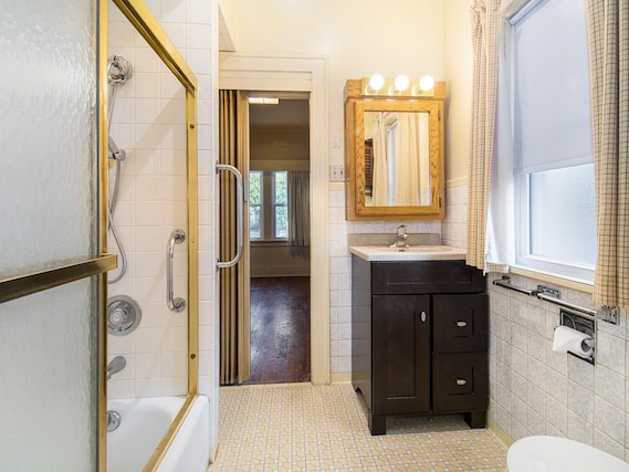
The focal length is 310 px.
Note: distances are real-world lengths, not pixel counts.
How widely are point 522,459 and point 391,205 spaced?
1497 mm

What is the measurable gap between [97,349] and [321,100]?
6.32 feet

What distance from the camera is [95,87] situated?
755 mm

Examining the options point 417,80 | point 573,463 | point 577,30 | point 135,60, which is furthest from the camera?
point 417,80

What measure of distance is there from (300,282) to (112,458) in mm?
4694

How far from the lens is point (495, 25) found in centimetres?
147

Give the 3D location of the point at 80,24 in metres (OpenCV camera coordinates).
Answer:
(-0.54, -0.49, 0.71)

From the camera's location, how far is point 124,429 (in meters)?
1.27

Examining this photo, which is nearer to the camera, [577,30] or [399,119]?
[577,30]

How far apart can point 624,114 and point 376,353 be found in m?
1.33

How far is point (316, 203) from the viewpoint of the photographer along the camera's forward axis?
85.4 inches

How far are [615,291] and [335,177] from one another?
1557 mm

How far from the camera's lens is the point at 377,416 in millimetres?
1636

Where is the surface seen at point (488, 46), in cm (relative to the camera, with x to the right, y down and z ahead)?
(82, -89, 149)

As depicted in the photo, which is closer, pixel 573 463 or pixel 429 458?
pixel 573 463

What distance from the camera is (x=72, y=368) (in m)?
0.71

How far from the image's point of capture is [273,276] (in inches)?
250

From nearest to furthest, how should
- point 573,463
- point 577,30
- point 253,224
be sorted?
point 573,463
point 577,30
point 253,224

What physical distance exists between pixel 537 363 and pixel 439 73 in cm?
191

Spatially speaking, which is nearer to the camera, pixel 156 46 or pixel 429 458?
pixel 156 46

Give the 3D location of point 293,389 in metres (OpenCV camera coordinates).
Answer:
(-0.14, 1.04, 2.10)

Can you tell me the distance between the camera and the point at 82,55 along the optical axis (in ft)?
2.36

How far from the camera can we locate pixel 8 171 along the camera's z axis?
555mm
